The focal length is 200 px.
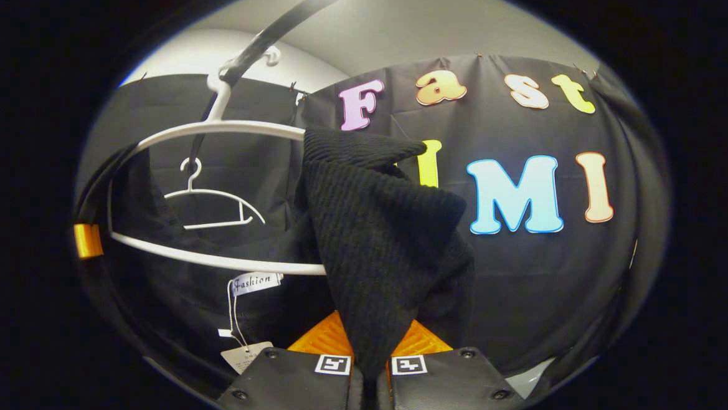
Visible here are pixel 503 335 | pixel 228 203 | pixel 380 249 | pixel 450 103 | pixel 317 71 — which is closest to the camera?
pixel 380 249

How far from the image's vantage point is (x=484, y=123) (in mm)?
578

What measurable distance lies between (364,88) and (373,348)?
1.125m

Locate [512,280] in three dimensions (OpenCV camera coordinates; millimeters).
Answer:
(485, 273, 472)

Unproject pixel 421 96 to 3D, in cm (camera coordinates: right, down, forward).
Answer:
(24.5, -54.4, 72.3)

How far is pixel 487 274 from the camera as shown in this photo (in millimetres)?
521

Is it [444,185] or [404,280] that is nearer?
[404,280]

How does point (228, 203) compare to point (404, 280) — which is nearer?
point (404, 280)

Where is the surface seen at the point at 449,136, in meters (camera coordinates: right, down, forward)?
(0.312, -0.292, 0.652)

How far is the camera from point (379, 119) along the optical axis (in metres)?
0.825

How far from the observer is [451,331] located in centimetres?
10.5

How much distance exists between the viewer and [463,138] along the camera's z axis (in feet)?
2.042

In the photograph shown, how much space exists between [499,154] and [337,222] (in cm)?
69.3

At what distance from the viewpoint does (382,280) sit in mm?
84

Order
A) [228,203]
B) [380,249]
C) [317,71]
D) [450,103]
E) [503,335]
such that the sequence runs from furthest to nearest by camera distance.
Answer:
[317,71]
[228,203]
[450,103]
[503,335]
[380,249]

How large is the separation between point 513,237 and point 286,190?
42.15 inches

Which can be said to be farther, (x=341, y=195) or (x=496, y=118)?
(x=496, y=118)

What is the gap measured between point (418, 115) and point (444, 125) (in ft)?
0.425

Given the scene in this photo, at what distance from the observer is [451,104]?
650 millimetres

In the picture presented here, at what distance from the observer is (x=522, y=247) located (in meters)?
0.474

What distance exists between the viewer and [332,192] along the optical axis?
0.090 meters

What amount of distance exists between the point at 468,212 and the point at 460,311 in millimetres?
562
